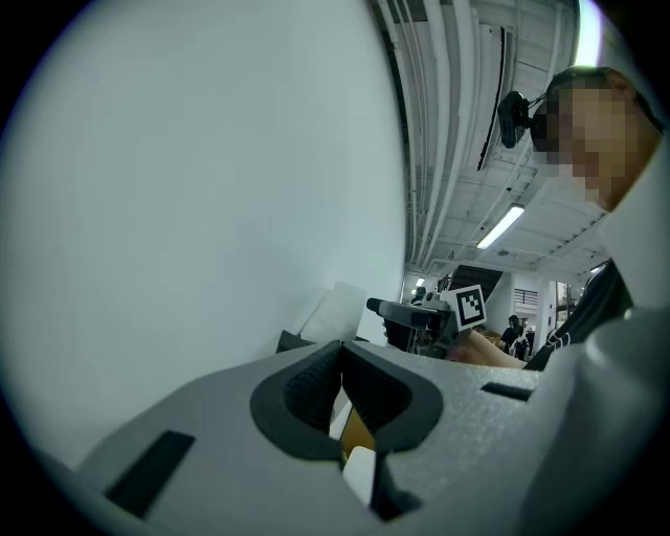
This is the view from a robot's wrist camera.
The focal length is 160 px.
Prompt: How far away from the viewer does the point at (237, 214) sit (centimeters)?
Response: Depth: 12.3 cm.

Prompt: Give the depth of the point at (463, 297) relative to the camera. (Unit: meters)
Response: Depth: 0.216 m.

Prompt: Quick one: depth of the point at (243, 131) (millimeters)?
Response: Approximately 104 mm.

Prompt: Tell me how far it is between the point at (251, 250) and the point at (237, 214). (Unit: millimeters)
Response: Looks like 38 mm.

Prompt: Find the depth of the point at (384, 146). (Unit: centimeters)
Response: I'd say 55.9 cm.

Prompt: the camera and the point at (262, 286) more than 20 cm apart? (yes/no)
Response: no

